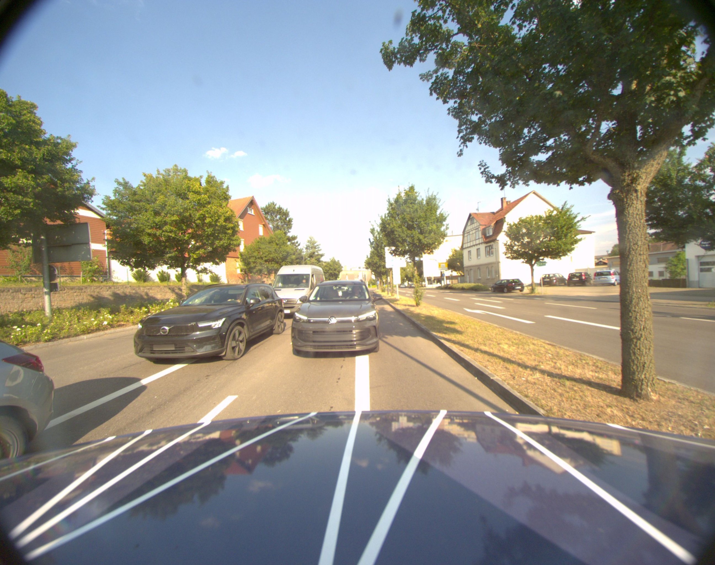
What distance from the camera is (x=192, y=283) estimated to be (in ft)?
85.3

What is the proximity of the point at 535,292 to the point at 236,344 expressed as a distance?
2489 centimetres

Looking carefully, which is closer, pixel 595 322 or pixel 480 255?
pixel 595 322

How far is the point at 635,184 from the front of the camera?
241cm

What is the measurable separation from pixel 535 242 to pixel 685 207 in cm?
947

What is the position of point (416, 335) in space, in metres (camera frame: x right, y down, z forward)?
(1.77, 1.54, 7.66)

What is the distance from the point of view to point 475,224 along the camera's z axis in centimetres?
3854

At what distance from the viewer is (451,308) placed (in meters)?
14.5

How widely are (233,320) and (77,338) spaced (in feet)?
22.9

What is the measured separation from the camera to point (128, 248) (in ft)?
42.8

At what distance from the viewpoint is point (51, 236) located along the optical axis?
846 centimetres

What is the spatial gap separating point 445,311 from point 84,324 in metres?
15.0

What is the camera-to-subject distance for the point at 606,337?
6629 millimetres

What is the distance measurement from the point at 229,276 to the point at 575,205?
3645 cm

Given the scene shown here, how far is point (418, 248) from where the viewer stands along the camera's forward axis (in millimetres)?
12188

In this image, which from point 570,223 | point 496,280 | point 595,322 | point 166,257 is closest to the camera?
point 595,322

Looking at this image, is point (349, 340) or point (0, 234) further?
point (0, 234)

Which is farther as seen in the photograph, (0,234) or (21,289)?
(21,289)

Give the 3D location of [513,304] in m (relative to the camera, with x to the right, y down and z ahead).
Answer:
(9.42, 1.17, 15.30)

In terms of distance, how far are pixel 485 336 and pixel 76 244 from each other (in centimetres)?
1433

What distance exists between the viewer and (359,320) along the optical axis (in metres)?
4.82

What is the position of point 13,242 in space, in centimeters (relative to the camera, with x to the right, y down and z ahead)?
(-1064, -133, 774)

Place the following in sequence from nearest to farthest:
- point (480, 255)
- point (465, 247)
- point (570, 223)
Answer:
point (570, 223)
point (480, 255)
point (465, 247)
